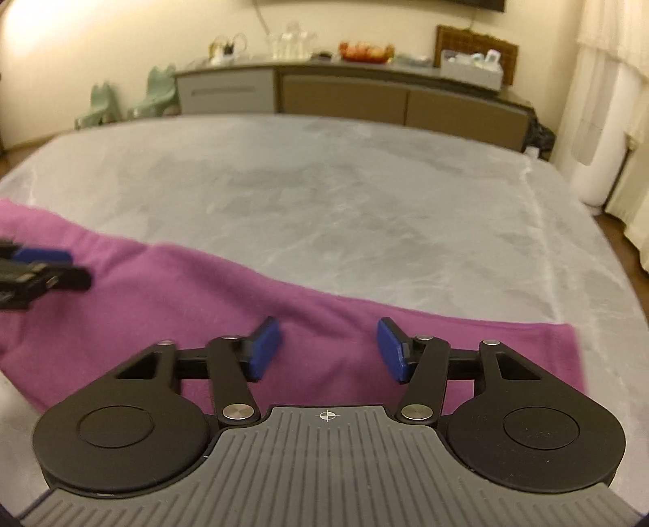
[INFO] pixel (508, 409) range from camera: 5.4 cm
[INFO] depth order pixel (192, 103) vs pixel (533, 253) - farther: pixel (192, 103)
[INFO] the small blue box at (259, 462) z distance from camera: not in view
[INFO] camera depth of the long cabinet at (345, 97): 108.1 cm
